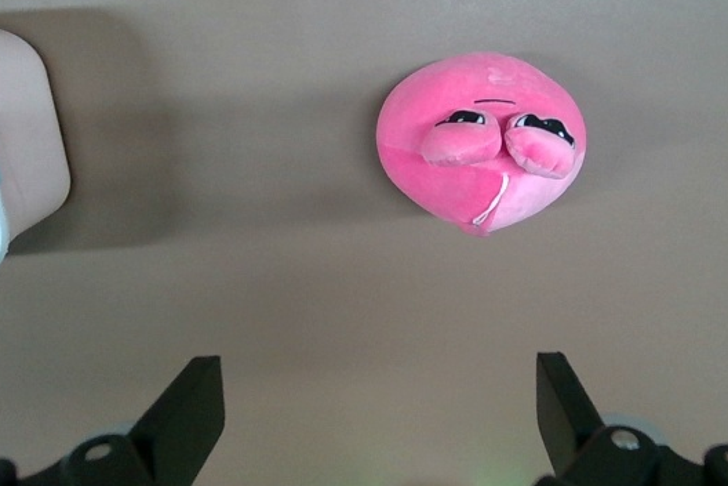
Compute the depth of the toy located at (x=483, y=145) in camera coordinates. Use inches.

Around 14.5 in

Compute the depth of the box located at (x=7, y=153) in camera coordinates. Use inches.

Around 17.6 in

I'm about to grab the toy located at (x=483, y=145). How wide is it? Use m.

Around 0.161 m

